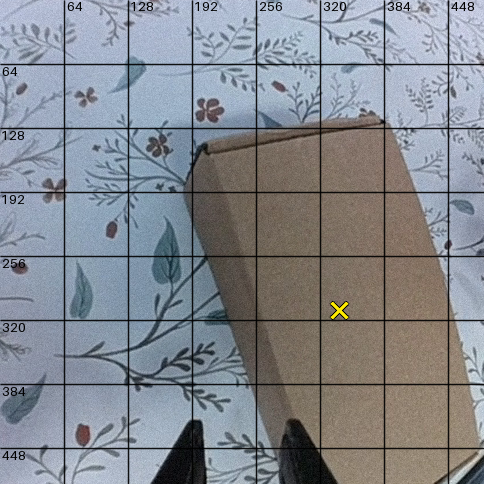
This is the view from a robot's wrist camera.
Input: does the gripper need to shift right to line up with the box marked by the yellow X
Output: yes
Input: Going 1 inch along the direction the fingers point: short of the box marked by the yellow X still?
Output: yes
